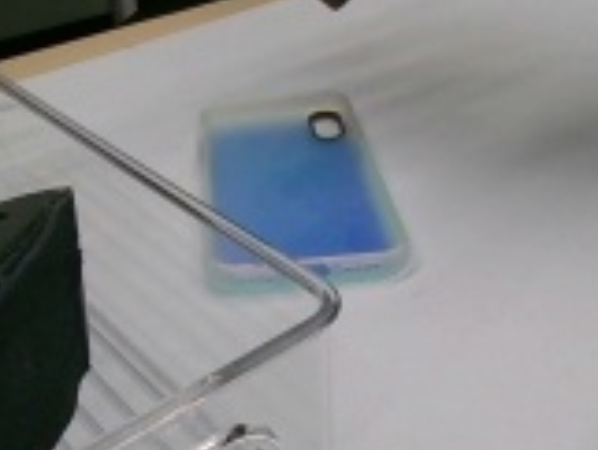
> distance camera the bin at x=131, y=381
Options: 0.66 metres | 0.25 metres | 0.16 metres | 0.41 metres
0.25 metres
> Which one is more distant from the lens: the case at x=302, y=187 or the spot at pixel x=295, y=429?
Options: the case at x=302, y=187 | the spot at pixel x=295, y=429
the case at x=302, y=187
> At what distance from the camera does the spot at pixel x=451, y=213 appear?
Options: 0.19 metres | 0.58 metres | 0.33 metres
0.33 metres
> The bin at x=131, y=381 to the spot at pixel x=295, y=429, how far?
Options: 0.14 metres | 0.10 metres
0.10 metres
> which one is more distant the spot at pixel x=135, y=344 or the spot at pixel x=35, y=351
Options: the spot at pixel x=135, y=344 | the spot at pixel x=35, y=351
the spot at pixel x=135, y=344
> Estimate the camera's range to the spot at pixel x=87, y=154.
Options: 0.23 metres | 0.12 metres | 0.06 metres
0.23 metres
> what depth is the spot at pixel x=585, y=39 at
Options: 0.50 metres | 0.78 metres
0.50 metres
